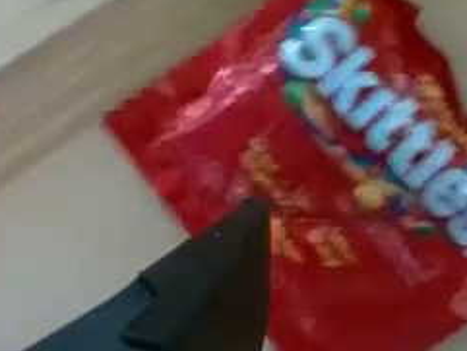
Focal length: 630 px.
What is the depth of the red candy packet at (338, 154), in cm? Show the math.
Real span: about 7.8 cm
Opposite edges: (239, 23), (466, 321)
Apparent span = sqrt((466 - 239)^2 + (321 - 23)^2) = 375 px
Depth = focal length * real span / apparent span = 630 * 7.8 / 375 = 13.1 cm
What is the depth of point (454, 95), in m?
0.132
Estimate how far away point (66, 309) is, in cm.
13.9
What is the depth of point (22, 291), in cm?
14.0
